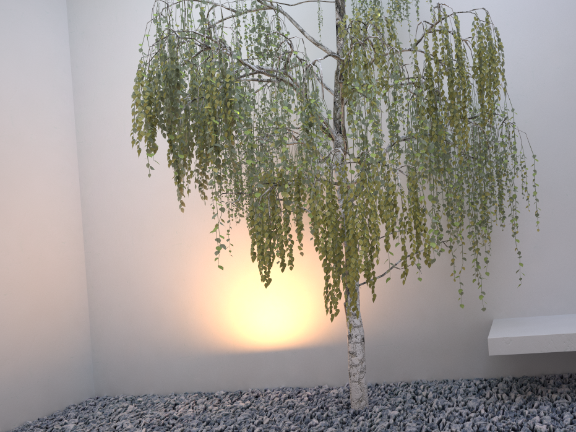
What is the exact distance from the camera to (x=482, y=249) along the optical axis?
3443 millimetres

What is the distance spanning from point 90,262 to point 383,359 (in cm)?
250

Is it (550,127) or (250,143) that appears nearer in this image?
(250,143)

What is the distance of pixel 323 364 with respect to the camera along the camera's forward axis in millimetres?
3904

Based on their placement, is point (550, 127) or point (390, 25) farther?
point (550, 127)

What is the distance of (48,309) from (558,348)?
11.9ft

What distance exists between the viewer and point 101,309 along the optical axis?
470 centimetres

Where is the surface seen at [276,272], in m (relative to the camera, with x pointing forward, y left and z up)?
(4.09, 0.07, -0.42)

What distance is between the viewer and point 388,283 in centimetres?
372

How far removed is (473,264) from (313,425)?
58.3 inches

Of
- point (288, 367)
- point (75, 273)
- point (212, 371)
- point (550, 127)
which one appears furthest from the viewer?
point (75, 273)

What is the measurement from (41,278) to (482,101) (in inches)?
134

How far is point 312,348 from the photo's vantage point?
395cm

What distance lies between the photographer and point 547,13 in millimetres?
3327

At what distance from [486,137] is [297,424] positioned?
1.96 m

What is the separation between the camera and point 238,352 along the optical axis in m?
4.19

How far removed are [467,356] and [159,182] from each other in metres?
2.74

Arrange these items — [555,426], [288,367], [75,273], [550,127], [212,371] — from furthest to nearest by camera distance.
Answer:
[75,273] > [212,371] > [288,367] > [550,127] > [555,426]

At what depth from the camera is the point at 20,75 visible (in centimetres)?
448

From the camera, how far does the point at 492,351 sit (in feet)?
9.04

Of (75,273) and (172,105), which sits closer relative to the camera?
(172,105)

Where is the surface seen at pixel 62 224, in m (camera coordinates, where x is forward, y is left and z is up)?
(4.63, 1.64, -0.08)

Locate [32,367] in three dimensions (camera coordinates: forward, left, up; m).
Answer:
(4.26, 1.70, -1.08)
